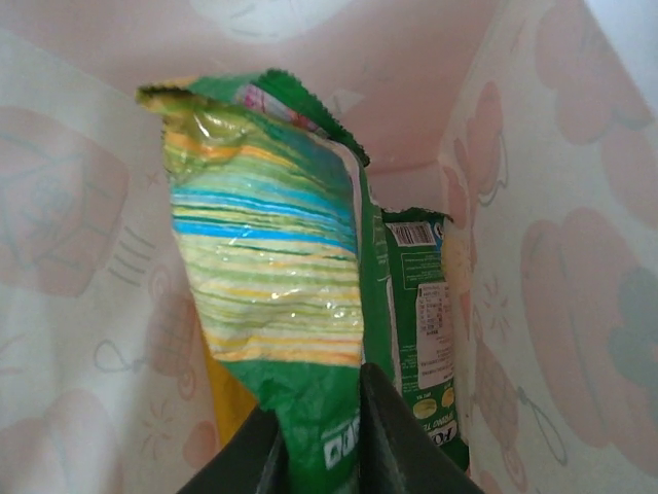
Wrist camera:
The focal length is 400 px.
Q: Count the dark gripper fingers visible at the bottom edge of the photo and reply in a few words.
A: Two gripper fingers
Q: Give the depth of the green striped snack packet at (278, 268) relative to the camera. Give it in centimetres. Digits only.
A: 6.9
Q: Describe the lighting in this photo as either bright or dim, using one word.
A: Dim
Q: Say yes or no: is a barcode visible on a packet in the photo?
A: Yes, a barcode is visible.
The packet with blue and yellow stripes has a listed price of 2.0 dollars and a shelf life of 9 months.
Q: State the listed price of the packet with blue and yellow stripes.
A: The listed price of the striped packet is 2.0 dollars.
